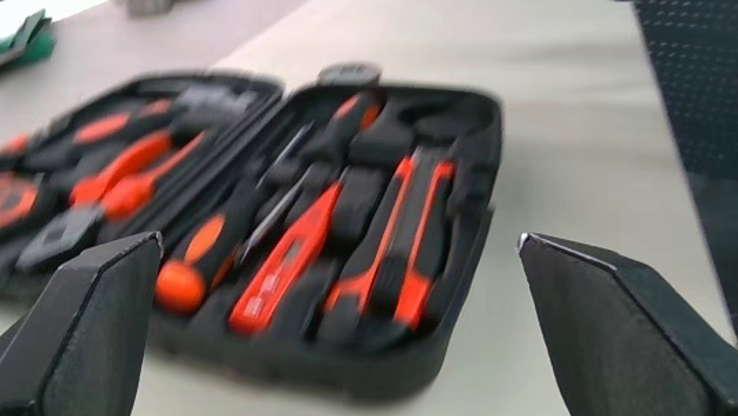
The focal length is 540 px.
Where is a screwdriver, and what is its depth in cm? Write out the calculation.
Position in the image: (388, 273)
Edges: (363, 239), (438, 267)
Span in the image = √((438 − 363)² + (267 − 239)²) = 80 px
True span ≈ 3.4 cm
Distance from the camera = focal length × true span / span in the image = 540 × 3.4 / 80 = 22.9 cm
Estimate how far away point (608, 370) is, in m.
0.076
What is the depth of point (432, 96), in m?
0.349
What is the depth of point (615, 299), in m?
0.075
